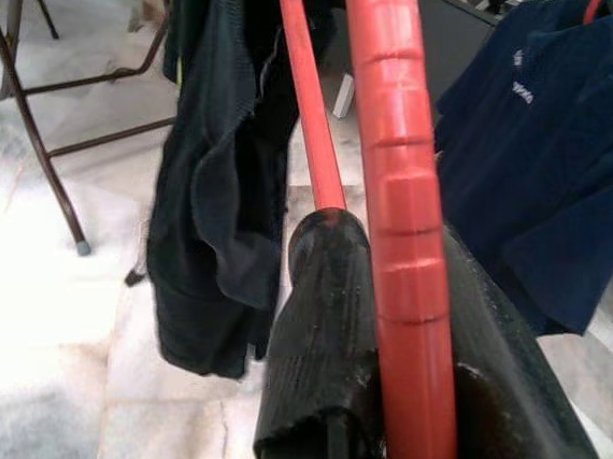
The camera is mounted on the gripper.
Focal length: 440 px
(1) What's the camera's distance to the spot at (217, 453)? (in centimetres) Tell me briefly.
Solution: 75 centimeters, roughly.
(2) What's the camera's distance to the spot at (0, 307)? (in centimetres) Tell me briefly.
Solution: 81 centimeters, roughly.
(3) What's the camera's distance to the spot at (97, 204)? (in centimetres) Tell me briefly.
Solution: 105 centimeters, roughly.
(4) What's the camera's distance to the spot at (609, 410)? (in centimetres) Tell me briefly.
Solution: 103 centimeters, roughly.
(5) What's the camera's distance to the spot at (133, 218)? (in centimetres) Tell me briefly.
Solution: 105 centimeters, roughly.
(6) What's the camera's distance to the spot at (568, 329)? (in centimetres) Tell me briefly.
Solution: 48 centimeters, roughly.
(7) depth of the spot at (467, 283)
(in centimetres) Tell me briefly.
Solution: Around 7 centimeters.
